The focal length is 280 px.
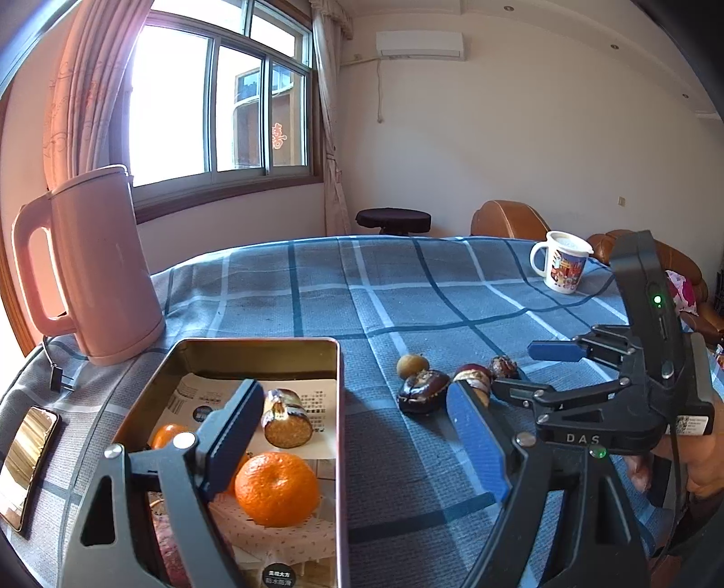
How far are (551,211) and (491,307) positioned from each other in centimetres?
242.1

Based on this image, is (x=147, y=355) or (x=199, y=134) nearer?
(x=147, y=355)

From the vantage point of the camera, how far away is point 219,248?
128.3 centimetres

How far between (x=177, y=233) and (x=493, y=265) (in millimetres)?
1196

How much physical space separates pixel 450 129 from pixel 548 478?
8.541 feet

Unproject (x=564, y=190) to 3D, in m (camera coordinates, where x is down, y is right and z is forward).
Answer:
(-1.083, 1.918, 1.797)

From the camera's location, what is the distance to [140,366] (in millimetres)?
233

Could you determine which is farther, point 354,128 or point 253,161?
point 354,128

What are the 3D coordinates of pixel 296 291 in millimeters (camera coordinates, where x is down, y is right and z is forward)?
(-24, -79, 373)

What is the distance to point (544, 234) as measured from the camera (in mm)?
1118

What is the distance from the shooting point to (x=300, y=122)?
6.163 ft

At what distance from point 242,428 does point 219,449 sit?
0.054 ft

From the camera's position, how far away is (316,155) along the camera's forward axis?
208.5 cm

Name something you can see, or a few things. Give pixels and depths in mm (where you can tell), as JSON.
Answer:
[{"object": "wrinkled dark red fruit", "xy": [503, 367], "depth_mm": 202}, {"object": "printed mug", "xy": [564, 267], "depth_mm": 388}, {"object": "phone", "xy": [27, 457]}, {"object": "small tan round fruit", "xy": [412, 365], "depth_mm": 231}, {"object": "pink tin", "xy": [254, 345], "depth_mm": 218}, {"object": "glossy dark fruit", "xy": [423, 391], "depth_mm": 194}]

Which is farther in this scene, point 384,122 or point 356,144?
point 356,144

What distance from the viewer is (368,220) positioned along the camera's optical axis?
2032 millimetres

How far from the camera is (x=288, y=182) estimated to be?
1778 mm

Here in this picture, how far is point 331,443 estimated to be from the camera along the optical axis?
0.18m
